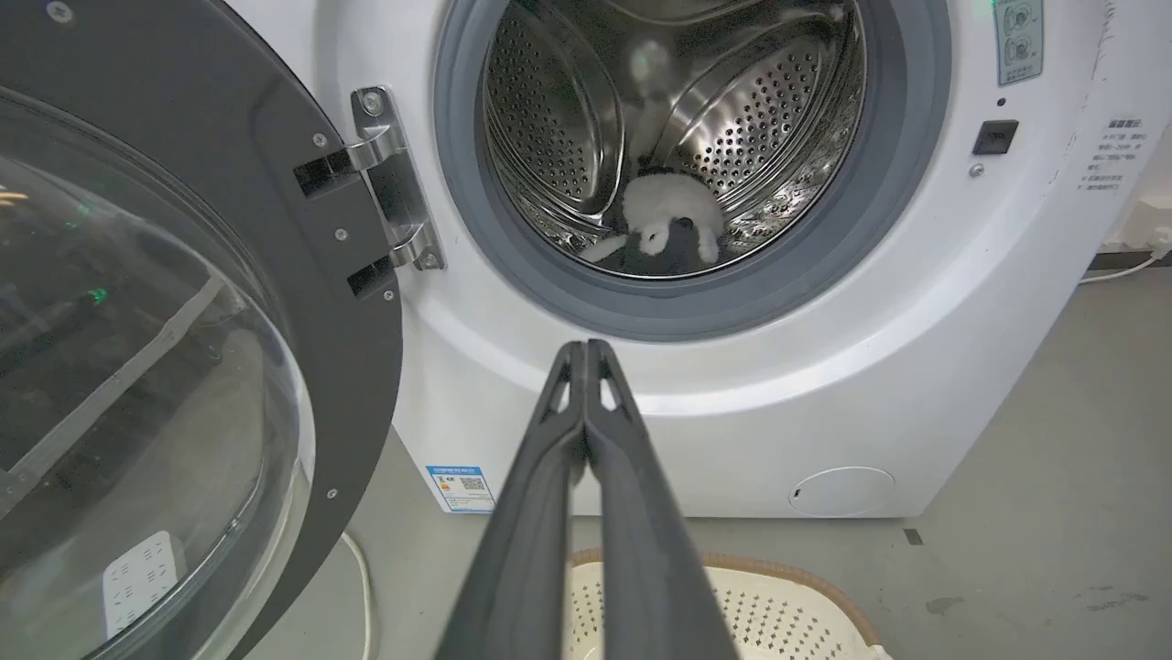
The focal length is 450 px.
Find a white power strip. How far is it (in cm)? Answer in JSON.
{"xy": [140, 576], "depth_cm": 25.8}
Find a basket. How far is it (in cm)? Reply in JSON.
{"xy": [795, 620], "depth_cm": 40.0}
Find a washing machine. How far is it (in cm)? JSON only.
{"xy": [315, 180], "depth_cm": 27.2}
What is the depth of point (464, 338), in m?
0.416
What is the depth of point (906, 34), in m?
0.248
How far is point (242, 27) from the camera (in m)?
0.218
